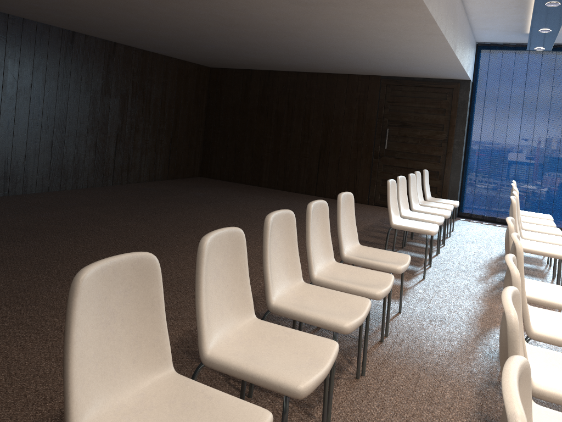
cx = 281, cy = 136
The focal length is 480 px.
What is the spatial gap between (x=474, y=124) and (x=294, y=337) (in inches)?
292

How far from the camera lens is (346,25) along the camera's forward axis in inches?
197

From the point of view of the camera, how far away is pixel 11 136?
6.63m

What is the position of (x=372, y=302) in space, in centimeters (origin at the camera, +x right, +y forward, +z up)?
(74, 392, -135)

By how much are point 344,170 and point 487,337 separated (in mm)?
5945

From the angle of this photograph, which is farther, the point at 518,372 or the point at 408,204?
the point at 408,204

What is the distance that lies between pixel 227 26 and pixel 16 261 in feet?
10.9

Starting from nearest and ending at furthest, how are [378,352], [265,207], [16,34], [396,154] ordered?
[378,352] → [16,34] → [265,207] → [396,154]

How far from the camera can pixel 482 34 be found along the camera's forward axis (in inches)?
310

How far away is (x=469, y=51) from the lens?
7652mm

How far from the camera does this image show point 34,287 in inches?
139

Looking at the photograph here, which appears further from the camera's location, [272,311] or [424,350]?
[424,350]

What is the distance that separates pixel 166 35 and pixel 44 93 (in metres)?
1.99

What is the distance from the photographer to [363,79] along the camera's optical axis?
9.22 meters

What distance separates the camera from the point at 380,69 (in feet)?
27.0

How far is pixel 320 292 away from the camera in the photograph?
8.77ft

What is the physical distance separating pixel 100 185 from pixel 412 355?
21.2 ft

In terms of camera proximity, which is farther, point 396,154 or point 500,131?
point 396,154

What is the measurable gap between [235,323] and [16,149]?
19.1 feet

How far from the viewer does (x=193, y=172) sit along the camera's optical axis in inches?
416

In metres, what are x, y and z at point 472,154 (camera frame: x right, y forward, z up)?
(3.42, 8.58, -0.32)

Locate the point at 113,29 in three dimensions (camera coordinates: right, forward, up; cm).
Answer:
(-239, 686, 152)

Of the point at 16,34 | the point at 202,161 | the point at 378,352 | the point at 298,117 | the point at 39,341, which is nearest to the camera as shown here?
the point at 39,341
